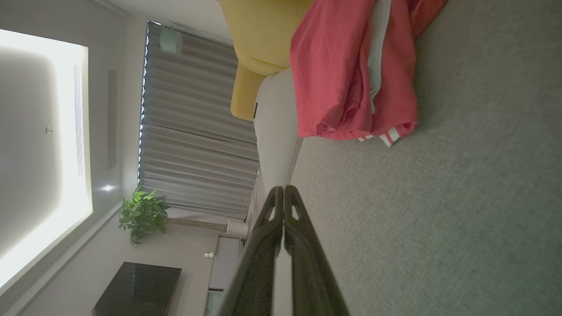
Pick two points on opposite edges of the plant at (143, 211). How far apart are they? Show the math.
Physical span ≈ 76.2 cm
Opposite edges: (138, 243), (147, 194)
Apparent span = sqrt((147 - 138)^2 + (243 - 194)^2) = 50 px
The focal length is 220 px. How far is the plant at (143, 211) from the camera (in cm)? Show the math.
Distance = focal length * physical span / apparent span = 220 * 76.2 / 50 = 335.3 cm
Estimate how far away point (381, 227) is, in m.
0.169
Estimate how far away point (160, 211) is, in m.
3.327
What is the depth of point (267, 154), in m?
0.923
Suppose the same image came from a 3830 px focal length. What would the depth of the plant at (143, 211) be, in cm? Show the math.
Distance = focal length * physical span / apparent span = 3830 * 76.2 / 50 = 5836.9 cm
